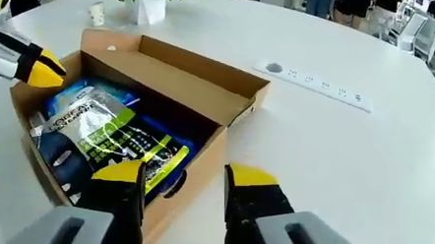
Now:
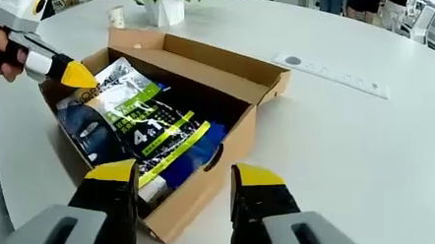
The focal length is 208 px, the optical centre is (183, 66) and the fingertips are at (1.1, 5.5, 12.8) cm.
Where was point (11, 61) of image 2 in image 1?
out of view
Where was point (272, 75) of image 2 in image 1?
[250, 86]
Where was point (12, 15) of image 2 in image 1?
out of view
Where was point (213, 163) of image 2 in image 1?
[175, 189]
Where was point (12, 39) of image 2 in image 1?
out of view
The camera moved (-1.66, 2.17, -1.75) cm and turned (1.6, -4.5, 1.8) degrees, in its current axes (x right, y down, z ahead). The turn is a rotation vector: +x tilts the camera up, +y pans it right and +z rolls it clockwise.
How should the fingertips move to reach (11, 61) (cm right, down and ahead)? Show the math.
In image 1: out of view, so can't triangulate
Depth ~ 19.9 cm
Right of the camera ~ -22.0 cm
Down from the camera ~ -0.6 cm
Offset = (right, down, depth) - fingertips = (-22.0, -0.6, 19.9) - (1.1, 5.5, 12.8) = (-23.1, -6.1, 7.1) cm
If I closed now, would that point be between the fingertips? no
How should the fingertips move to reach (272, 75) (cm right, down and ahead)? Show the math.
In image 1: (250, 86)
Lens distortion: small
Without the rotation = (250, 86) rotated by (-1.6, 4.5, -1.8) degrees = (269, 90)
Parallax in y = 90 - 75 = 15 px
Pixels from centre = 90 - 66 = 24 px
Depth = (focal length * move down - pixels from centre * move ahead) / parallax = (208 * 2.17 - 24 * (-1.75)) / 15 = (451.36 - (-42)) / 15 = 493.36 / 15 = 32.9 cm
Right of the camera ~ 14.9 cm
Down from the camera ~ 1.5 cm
Offset = (right, down, depth) - fingertips = (14.9, 1.5, 32.9) - (1.1, 5.5, 12.8) = (13.8, -4.0, 20.1) cm
If I closed now, would that point be between the fingertips? no
